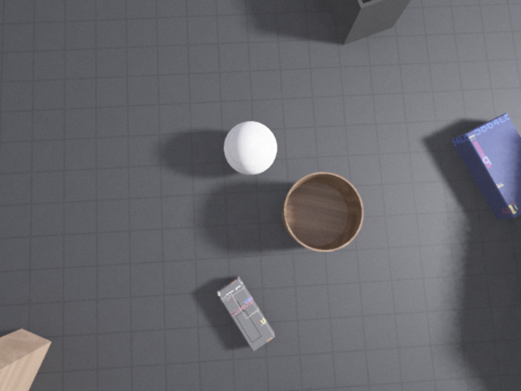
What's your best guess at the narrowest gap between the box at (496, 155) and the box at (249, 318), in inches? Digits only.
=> 7.9
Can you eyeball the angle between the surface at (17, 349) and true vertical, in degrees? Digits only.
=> 0
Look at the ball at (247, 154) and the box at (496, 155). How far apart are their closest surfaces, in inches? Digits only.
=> 5.8
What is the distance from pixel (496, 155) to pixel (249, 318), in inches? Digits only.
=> 8.9
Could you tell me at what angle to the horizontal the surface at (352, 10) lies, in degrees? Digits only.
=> 90
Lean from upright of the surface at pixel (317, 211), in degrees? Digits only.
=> 90
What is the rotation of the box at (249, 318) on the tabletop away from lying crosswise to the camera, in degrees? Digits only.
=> 57
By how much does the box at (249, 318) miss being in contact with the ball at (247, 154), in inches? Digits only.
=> 3.1
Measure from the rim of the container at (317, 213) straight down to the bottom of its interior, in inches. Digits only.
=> 1.2
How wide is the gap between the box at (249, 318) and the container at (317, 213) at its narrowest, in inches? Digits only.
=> 2.0
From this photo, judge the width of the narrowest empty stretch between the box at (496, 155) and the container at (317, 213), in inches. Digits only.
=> 4.1
